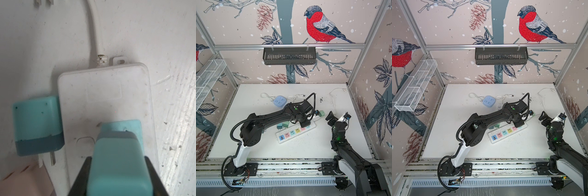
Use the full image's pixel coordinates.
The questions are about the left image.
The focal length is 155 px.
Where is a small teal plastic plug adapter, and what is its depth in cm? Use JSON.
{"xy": [119, 176], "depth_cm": 6.2}
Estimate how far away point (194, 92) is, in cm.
15.9
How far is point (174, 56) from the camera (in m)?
0.16
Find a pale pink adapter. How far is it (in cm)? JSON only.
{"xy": [26, 191], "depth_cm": 13.7}
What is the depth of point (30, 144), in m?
0.14
